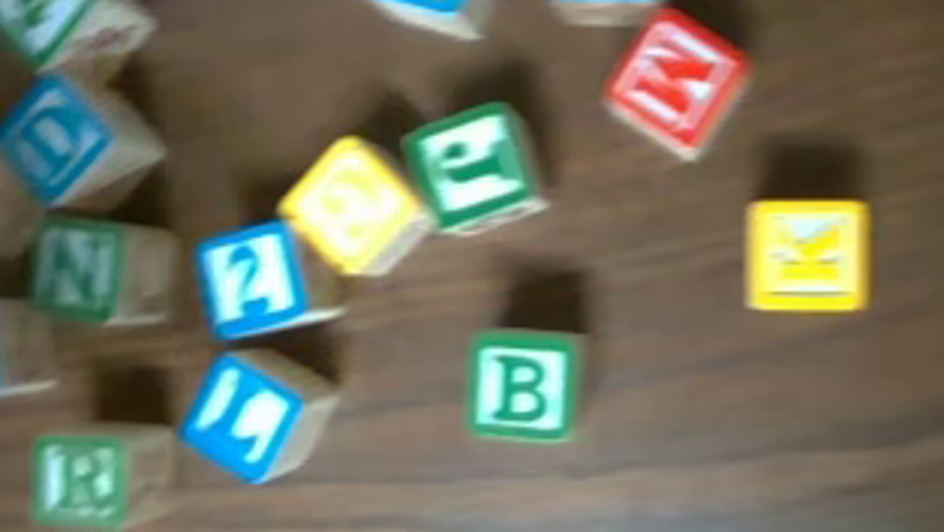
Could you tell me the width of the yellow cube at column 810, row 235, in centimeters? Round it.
approx. 3 cm

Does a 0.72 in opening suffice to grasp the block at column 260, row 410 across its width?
no

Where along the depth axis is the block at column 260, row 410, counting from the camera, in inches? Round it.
approx. 12 in

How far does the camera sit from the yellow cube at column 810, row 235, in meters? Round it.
approx. 0.27 m

